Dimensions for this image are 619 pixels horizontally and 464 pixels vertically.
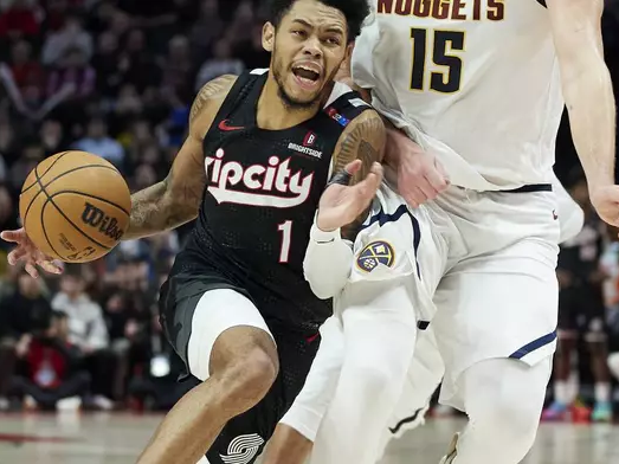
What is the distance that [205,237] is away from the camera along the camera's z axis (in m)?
5.23

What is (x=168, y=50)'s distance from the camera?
1746cm

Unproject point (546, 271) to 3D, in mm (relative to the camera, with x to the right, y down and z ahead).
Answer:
(890, 149, 4755)

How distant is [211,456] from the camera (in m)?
5.43

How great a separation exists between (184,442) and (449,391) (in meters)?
1.06

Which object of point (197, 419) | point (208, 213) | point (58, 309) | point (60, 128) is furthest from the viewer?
point (60, 128)

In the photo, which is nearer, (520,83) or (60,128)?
(520,83)

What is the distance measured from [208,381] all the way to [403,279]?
78 centimetres

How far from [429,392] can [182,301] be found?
1.12 metres

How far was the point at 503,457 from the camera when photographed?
454cm

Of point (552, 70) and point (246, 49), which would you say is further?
point (246, 49)

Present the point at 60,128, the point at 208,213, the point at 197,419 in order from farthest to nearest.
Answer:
the point at 60,128, the point at 208,213, the point at 197,419

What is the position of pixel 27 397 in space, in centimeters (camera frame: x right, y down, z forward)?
(-284, 166, 1272)

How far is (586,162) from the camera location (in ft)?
13.9

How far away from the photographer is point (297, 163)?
501 cm

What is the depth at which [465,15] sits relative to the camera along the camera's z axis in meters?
4.71

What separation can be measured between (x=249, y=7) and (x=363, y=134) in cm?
1296

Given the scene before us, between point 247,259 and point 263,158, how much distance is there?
43cm

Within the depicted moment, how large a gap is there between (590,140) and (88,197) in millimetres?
2031

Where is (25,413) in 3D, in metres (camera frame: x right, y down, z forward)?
(-2.76, 1.77, 12.27)

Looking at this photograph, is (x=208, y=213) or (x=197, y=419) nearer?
(x=197, y=419)

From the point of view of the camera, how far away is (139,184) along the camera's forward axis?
14.3 m

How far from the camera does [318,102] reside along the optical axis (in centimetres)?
503
